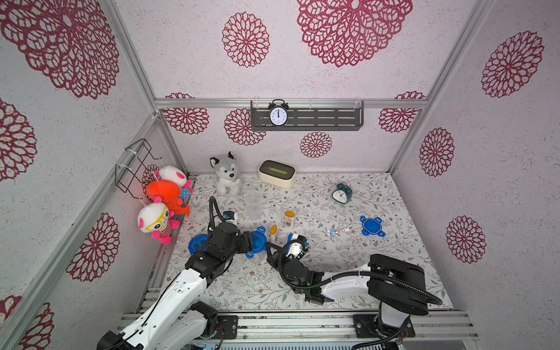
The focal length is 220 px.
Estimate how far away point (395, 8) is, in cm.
71.8
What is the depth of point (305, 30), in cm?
76.1
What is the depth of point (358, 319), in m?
0.77
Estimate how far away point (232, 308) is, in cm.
79.8
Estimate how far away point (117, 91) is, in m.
0.76
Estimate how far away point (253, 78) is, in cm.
88.7
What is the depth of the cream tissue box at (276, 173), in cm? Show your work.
True size ~ 21.4 cm
Opposite edges: (257, 168), (295, 178)
Size in pixels = sqrt((295 - 257)**2 + (178 - 168)**2) = 39 px
Depth = focal length * true size / size in pixels = 220 * 21.4 / 39 = 120.7 cm
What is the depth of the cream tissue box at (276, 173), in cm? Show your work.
True size ~ 13.9 cm
Opposite edges: (273, 185), (279, 161)
Size in pixels = sqrt((279 - 273)**2 + (185 - 161)**2) = 25 px
Depth = focal length * true size / size in pixels = 220 * 13.9 / 25 = 122.3 cm
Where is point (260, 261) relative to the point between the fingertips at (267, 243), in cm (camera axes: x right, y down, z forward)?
-3.1, 10.1, 10.3
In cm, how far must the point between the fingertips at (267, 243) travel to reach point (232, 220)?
17.1
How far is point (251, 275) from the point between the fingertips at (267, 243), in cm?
17.6
